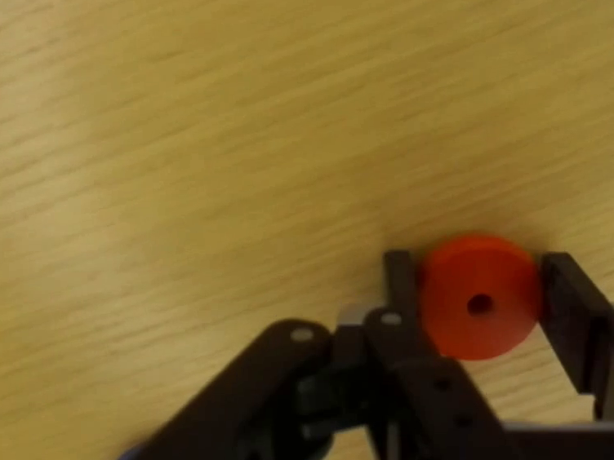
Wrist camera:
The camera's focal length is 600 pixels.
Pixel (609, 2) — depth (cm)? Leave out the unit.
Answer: 14.2
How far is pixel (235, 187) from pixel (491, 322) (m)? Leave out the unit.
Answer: 0.080
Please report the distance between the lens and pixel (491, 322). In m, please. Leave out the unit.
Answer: 0.163
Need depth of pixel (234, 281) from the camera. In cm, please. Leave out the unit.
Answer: 17.5
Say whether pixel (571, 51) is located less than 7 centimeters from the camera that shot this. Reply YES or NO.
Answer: NO
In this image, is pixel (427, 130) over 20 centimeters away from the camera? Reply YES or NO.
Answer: NO
